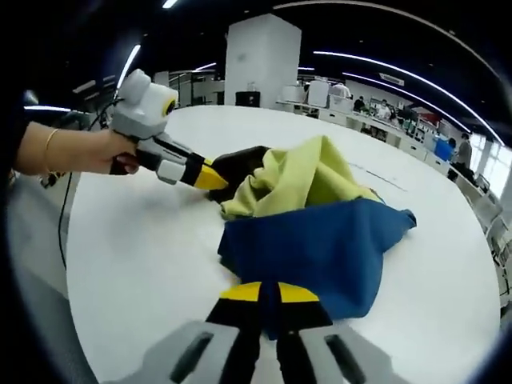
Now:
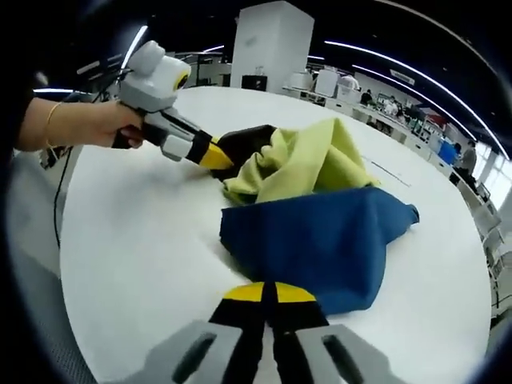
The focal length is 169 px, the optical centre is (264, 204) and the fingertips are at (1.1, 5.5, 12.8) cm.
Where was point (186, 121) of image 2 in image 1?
[178, 145]
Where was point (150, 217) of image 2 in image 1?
[151, 239]
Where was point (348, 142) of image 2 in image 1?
[336, 157]
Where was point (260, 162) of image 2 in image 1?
[253, 184]
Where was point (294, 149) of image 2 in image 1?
[284, 169]
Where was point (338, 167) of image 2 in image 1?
[327, 182]
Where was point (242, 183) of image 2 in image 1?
[237, 205]
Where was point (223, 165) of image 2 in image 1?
[218, 185]
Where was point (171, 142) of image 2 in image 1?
[165, 166]
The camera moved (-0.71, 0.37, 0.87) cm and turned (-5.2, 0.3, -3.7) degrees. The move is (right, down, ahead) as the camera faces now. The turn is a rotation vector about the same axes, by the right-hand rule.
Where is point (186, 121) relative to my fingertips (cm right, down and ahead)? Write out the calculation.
Match in image 1: (178, 145)
Lens distortion: too large to triangulate
Depth by eye ≈ 18.2 cm
Right of the camera ≈ -10.2 cm
Down from the camera ≈ -10.8 cm
Offset = (right, down, depth) − fingertips = (-10.2, -10.8, 18.2) − (1.1, 5.5, 12.8) = (-11.3, -16.3, 5.4) cm
Between the fingers? no
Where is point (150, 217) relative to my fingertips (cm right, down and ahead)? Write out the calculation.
Match in image 1: (151, 239)
Lens distortion: too large to triangulate
Depth by eye ≈ 14.8 cm
Right of the camera ≈ -12.1 cm
Down from the camera ≈ 1.3 cm
Offset = (right, down, depth) − fingertips = (-12.1, 1.3, 14.8) − (1.1, 5.5, 12.8) = (-13.2, -4.2, 2.0) cm
Between the fingers? no
